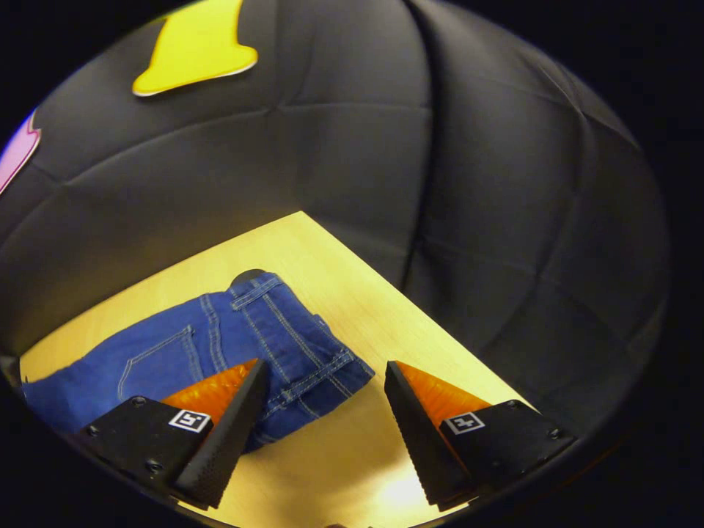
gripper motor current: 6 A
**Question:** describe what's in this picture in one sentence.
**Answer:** a fisheye view shows a two-jaw gripper with orange inner parts over a light wooden table with folded blue denim on it, and dark fabric hanging behind.

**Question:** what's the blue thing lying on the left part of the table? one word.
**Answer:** jeans

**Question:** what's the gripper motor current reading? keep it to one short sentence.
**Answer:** the gripper motor current is 6 A.

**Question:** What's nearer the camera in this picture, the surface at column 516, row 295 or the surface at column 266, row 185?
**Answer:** surface at column 266, row 185

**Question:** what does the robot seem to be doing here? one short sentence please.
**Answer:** it looks like it's handling or folding a piece of denim clothing.

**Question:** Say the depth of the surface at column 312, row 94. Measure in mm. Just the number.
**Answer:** 246

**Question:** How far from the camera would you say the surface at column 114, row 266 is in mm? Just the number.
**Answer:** 220

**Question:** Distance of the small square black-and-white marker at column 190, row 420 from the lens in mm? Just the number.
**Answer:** 54

